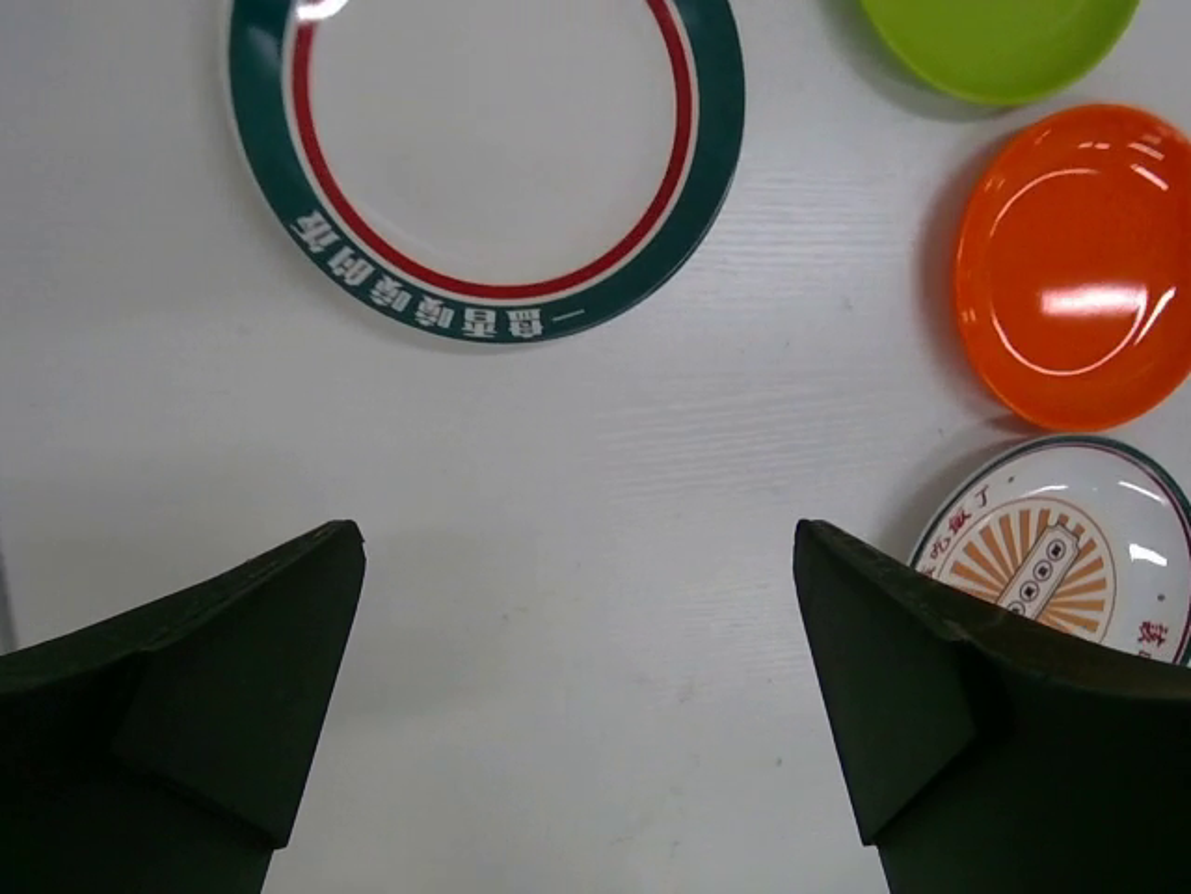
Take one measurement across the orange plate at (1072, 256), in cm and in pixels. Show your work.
Physical span ≈ 14.7 cm
Edge pixels: (1072, 108), (1072, 429)
Span in the image = 429 - 108 = 321 px
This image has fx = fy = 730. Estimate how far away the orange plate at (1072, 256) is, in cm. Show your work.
Distance = focal length × physical span / span in the image = 730 × 14.7 / 321 = 33.4 cm
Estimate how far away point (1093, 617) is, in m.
0.383
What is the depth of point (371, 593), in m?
0.315
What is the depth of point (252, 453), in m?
0.298
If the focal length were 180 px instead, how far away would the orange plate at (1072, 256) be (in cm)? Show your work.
Distance = focal length × physical span / span in the image = 180 × 14.7 / 321 = 8.2 cm
